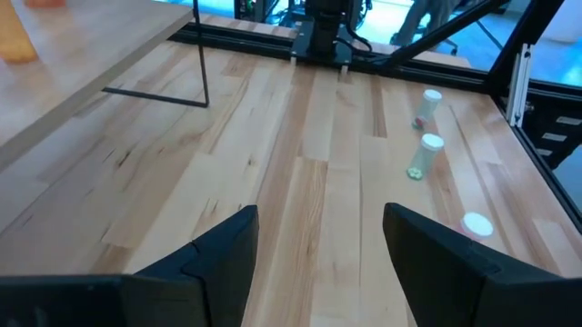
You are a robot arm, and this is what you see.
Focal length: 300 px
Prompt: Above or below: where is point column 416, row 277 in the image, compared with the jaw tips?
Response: below

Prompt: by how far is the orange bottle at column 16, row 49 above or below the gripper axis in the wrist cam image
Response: 63 millimetres up

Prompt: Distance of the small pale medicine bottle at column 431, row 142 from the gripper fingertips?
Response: 307 millimetres

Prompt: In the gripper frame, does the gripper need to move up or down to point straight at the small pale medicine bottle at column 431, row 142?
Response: down

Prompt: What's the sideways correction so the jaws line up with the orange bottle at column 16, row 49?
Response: 227 millimetres left

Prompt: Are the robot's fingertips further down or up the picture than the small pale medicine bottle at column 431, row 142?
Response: down

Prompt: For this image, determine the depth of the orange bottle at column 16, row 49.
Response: 228 millimetres

